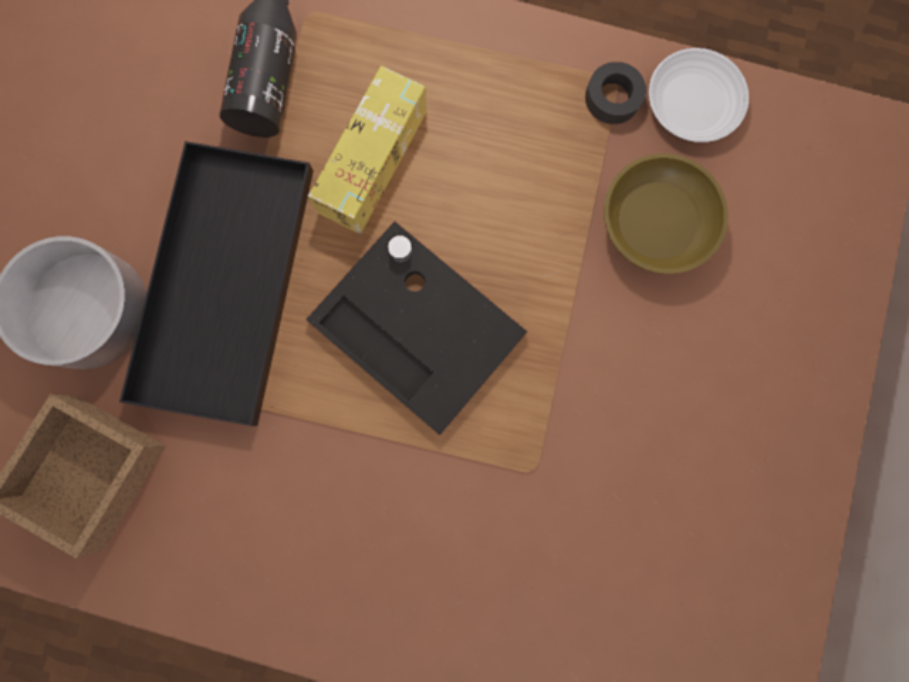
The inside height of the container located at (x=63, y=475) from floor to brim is 37 millimetres.
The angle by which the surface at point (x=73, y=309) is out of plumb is 90 degrees.
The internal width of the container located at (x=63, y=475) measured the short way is 82 millimetres.
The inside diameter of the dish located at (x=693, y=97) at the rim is 96 millimetres.
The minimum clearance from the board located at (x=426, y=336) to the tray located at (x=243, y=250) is 26 millimetres.
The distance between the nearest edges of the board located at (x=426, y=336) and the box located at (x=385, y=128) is 20 millimetres.
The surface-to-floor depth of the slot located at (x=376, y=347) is 7 millimetres.
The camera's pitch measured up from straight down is 8 degrees.
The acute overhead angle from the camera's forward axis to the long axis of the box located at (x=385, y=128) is 23 degrees.
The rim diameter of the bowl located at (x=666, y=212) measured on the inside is 110 millimetres.
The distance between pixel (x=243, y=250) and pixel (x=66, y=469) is 260 millimetres.
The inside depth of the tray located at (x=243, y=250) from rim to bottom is 18 millimetres.
